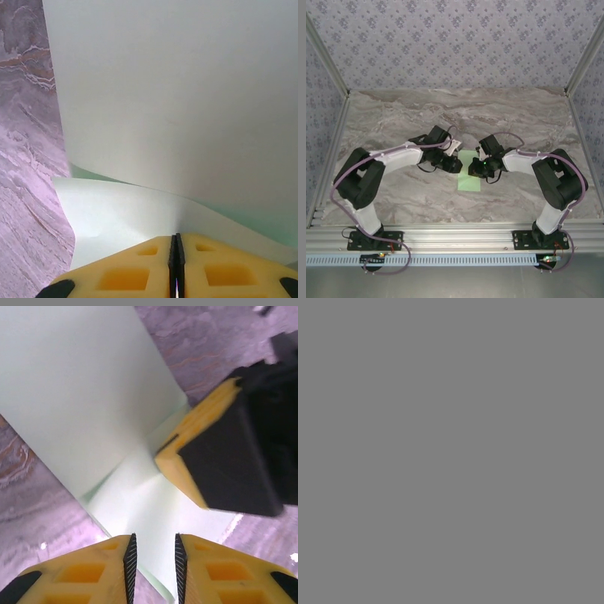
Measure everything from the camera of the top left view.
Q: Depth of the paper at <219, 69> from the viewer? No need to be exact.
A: 7 centimeters
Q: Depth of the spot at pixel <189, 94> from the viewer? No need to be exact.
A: 8 centimeters
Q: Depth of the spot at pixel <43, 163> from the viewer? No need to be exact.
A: 13 centimeters
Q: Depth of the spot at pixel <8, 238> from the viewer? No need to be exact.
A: 19 centimeters
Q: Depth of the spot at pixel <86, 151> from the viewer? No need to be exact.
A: 11 centimeters
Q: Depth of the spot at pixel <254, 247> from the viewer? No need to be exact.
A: 8 centimeters
